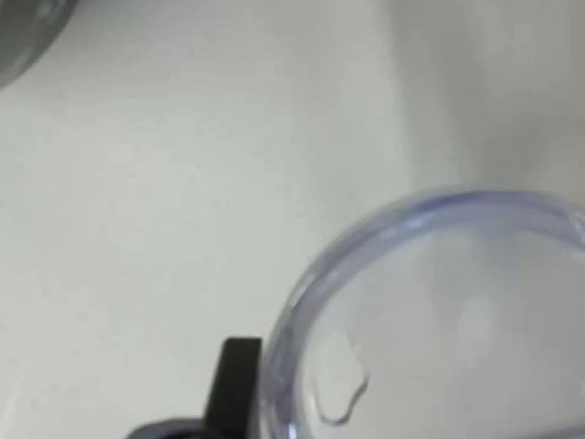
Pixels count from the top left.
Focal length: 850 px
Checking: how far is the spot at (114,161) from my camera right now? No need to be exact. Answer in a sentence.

Along the camera's viewing axis, the spot at (114,161) is 23 cm out.

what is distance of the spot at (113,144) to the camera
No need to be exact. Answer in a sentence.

From the viewpoint of this photo, the spot at (113,144) is 23 cm away.

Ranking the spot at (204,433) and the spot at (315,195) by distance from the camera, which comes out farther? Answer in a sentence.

Between the spot at (204,433) and the spot at (315,195), the more distant from the lens is the spot at (315,195).

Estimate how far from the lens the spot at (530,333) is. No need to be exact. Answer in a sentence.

The spot at (530,333) appears at a camera distance of 27 cm.

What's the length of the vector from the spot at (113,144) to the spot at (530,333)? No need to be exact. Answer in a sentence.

A string stretched from the spot at (113,144) to the spot at (530,333) would measure 14 cm.

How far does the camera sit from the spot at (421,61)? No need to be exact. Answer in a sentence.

The spot at (421,61) lies at roughly 23 cm from the camera.

